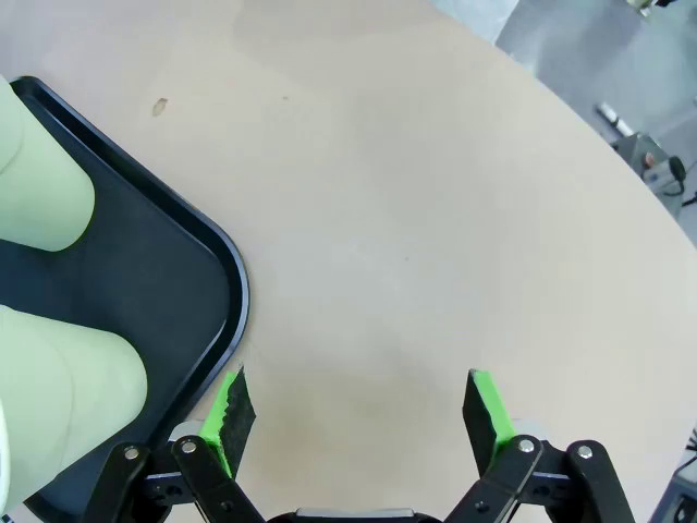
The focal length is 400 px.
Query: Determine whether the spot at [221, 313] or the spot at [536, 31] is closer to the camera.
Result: The spot at [221, 313]
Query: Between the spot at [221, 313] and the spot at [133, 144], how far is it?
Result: Approx. 144 millimeters
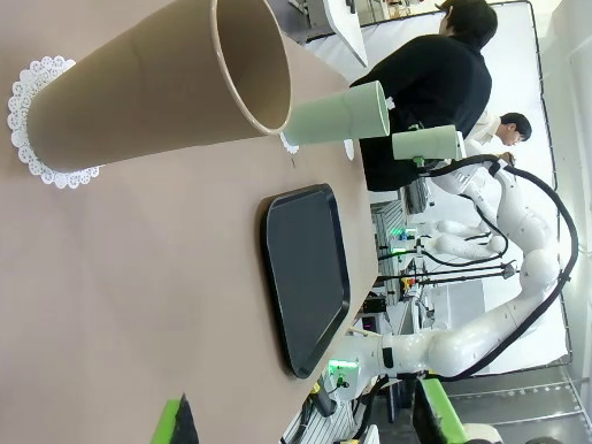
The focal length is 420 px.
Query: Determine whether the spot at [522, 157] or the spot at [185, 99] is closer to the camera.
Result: The spot at [185, 99]
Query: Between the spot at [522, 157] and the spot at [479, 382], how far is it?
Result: Approx. 2444 millimeters
